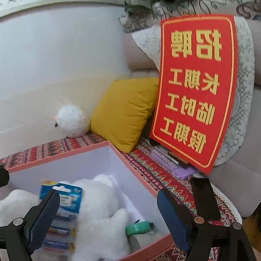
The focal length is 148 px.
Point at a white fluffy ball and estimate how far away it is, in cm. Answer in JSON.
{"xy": [71, 120], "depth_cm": 78.9}
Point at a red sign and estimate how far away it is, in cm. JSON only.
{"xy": [195, 90], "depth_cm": 41.3}
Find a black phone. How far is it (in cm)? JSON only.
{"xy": [205, 197], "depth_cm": 38.6}
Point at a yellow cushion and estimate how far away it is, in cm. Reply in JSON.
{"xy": [123, 112], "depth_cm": 69.3}
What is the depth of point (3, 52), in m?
0.512
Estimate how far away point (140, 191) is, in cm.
32.5
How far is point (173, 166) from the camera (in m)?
0.530
